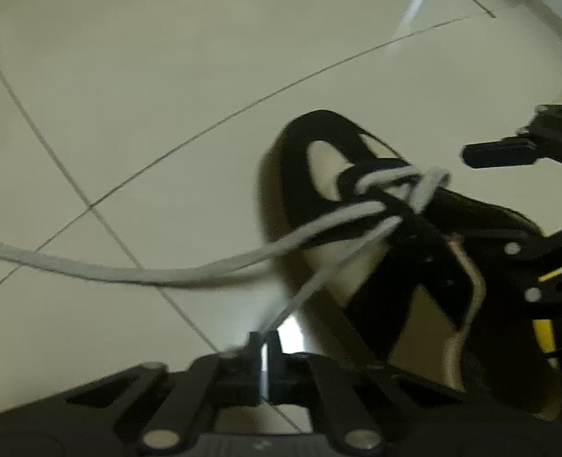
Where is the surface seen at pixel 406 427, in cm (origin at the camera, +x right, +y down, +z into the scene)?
(2.7, 4.0, 5.9)

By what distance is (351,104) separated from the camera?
0.294m

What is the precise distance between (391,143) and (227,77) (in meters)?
0.151

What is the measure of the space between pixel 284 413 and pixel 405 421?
0.395ft

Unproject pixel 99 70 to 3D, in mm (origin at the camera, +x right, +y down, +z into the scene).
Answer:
(-155, -142, 248)

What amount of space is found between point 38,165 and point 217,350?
17.8 centimetres

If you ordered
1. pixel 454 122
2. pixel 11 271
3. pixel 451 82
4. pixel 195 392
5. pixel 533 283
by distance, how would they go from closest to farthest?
pixel 195 392
pixel 533 283
pixel 11 271
pixel 454 122
pixel 451 82

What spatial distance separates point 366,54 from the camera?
35.1cm

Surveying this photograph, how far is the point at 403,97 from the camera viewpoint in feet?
1.070

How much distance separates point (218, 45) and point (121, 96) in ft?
0.367

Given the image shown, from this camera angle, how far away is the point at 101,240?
0.184 metres

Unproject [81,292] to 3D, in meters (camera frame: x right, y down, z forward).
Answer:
(-0.112, 0.034, 0.167)

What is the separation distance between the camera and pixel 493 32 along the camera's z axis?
0.631m

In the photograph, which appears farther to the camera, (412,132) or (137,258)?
(412,132)

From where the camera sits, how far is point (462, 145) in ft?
1.041

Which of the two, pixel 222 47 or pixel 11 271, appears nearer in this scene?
pixel 11 271

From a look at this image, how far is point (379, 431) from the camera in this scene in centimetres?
5.8

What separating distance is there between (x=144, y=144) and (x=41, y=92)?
0.401 ft

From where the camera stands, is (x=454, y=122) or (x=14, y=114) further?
(x=454, y=122)

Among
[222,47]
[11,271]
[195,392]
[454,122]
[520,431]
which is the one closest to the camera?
[520,431]

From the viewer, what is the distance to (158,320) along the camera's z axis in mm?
173

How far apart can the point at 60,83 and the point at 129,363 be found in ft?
0.783

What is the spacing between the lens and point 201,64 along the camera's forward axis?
0.275 m
